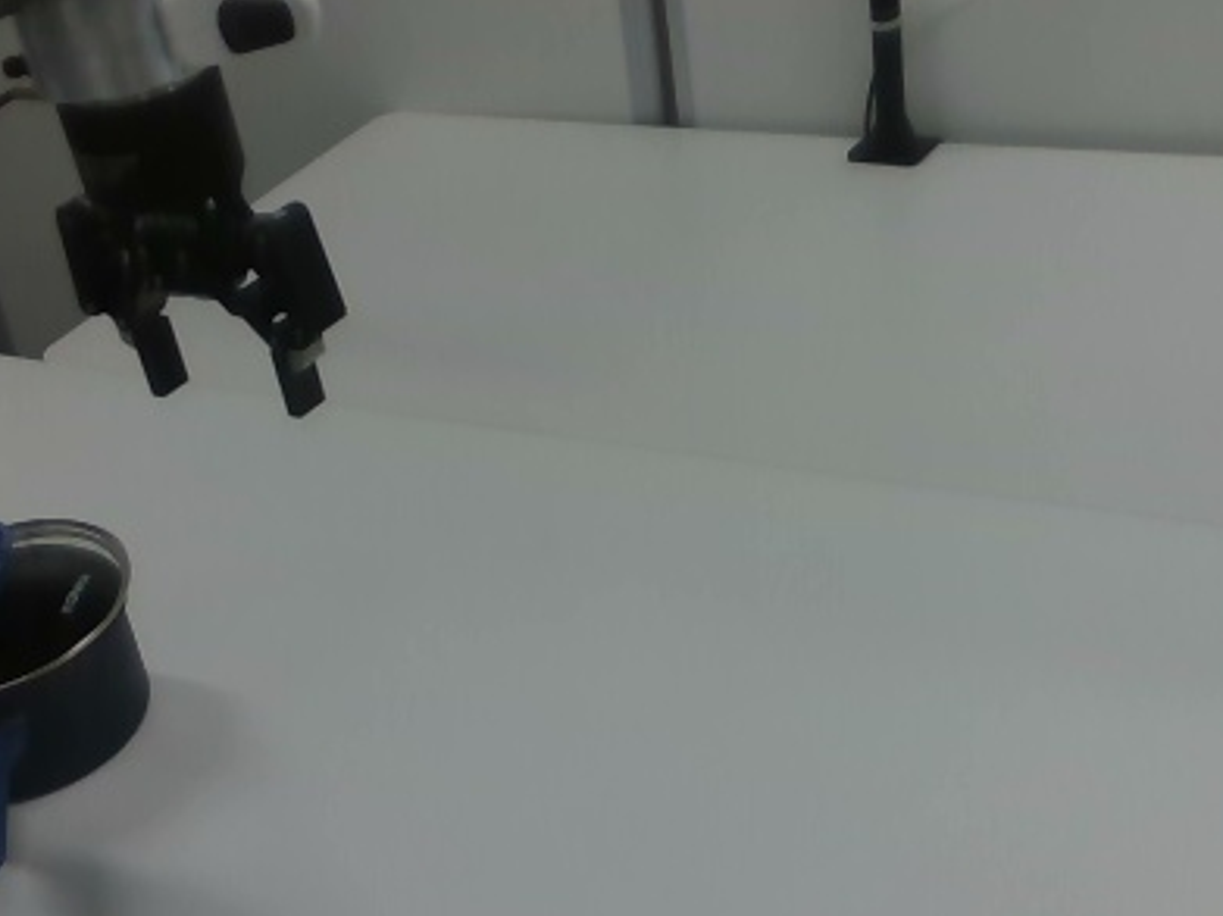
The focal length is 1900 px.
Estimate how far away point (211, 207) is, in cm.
86.7
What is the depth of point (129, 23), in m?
0.81
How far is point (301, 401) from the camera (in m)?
0.91
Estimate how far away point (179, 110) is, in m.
0.84
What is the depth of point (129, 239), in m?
0.91
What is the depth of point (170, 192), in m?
0.85
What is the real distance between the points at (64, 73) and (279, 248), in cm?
11.7
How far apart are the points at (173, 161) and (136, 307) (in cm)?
10.2
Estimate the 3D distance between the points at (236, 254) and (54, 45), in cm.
12.2
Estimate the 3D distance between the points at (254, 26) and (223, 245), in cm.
10.2
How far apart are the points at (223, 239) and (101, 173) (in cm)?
6.0
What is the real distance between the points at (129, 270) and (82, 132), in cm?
8.5
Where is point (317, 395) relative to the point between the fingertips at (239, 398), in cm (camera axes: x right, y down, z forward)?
4.5, 0.1, -3.5
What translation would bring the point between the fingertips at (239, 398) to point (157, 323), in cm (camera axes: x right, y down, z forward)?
-4.2, -3.8, 0.7
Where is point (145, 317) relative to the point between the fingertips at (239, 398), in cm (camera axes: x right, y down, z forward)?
-4.7, -4.1, 0.0
